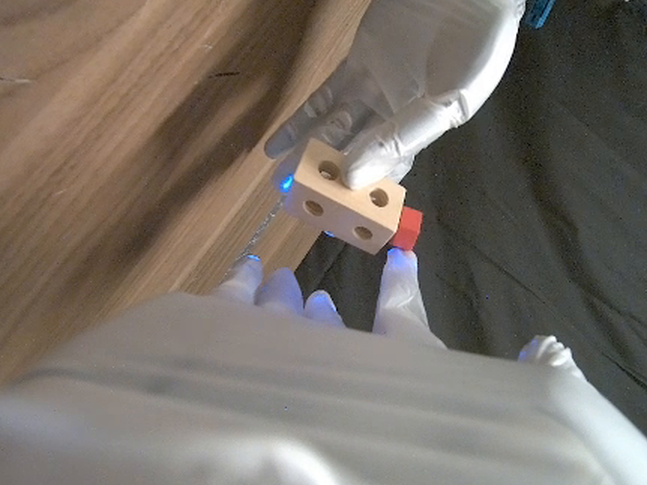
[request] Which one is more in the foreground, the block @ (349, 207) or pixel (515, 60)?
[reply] The block @ (349, 207)
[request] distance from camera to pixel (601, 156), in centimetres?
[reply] 71.8 cm
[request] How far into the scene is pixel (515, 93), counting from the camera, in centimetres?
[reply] 76.4 cm
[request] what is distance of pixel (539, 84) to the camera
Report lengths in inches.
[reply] 30.2 in
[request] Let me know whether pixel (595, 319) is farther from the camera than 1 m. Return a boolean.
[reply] False
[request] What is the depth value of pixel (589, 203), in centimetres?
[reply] 69.4 cm
